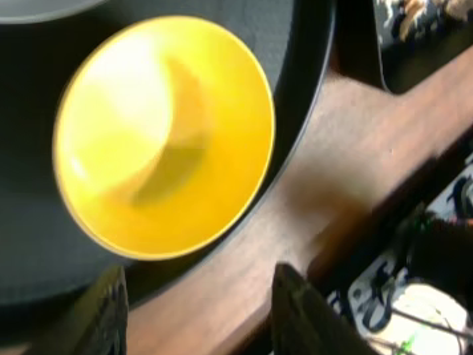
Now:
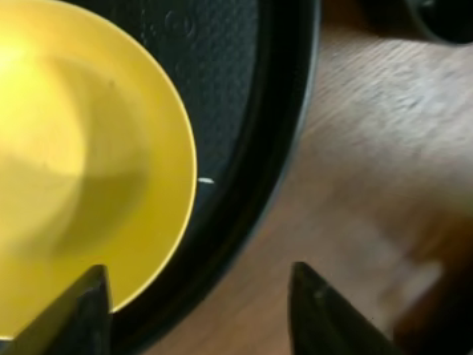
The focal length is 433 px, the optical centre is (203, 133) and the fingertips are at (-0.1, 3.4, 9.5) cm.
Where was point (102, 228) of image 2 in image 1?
[172, 186]
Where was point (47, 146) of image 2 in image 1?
[148, 120]
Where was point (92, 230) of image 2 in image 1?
[164, 187]
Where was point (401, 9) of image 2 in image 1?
[374, 62]
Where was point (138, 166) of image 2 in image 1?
[199, 145]
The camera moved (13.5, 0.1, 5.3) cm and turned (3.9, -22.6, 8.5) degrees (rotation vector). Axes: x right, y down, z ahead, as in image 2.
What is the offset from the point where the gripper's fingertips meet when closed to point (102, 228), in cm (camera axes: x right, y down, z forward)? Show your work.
Match in image 1: (172, 186)
Lens distortion: small
Corrected for the turn = (172, 186) rotated by (-3.9, 22.6, -8.5) degrees = (359, 211)
Disparity in x = 359 - 102 = 257 px
Pixels from centre = 359 - 203 = 156 px
Depth = (focal length · move right - pixels from centre · move ahead) / disparity = (433 · 13.5 - 156 · 5.3) / 257 = (5845.5 - 826.8) / 257 = 5018.7 / 257 = 19.5 cm
Right of the camera = (x - centre x) · depth / focal length = (102 - 203) · 19.5 / 433 = -4.5 cm
Down from the camera = (y - centre y) · depth / focal length = (228 - 133) · 19.5 / 433 = 4.3 cm
Offset = (right, down, depth) - fingertips = (-4.5, 4.3, 19.5) - (-0.1, 3.4, 9.5) = (-4.4, 0.9, 10.0) cm
Between the fingers? no
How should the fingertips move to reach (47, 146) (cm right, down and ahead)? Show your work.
Match in image 1: (148, 120)
Lens distortion: small
Corrected for the turn = (148, 120) rotated by (-3.9, 22.6, -8.5) degrees = (322, 145)
Disparity in x = 322 - 47 = 275 px
Pixels from centre = 322 - 203 = 119 px
Depth = (focal length · move right - pixels from centre · move ahead) / disparity = (433 · 13.5 - 119 · 5.3) / 275 = (5845.5 - 630.7) / 275 = 5214.8 / 275 = 19.0 cm
Right of the camera = (x - centre x) · depth / focal length = (47 - 203) · 19.0 / 433 = -6.8 cm
Down from the camera = (y - centre y) · depth / focal length = (146 - 133) · 19.0 / 433 = 0.6 cm
Offset = (right, down, depth) - fingertips = (-6.8, 0.6, 19.0) - (-0.1, 3.4, 9.5) = (-6.7, -2.8, 9.5) cm
Between the fingers? no
